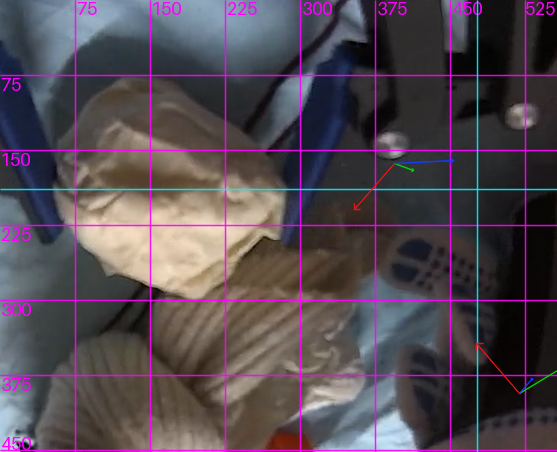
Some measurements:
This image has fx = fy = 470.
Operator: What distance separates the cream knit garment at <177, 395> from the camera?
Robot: 12 cm
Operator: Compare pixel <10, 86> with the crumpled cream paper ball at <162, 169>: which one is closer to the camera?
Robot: pixel <10, 86>
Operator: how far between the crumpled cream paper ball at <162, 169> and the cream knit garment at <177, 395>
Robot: 7 cm
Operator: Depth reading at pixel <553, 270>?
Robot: 13 cm
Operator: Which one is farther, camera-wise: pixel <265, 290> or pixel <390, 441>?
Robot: pixel <390, 441>
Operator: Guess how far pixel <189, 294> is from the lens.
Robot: 12 cm
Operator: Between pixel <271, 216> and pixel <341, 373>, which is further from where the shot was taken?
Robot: pixel <341, 373>
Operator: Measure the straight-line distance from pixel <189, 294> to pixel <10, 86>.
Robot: 7 cm
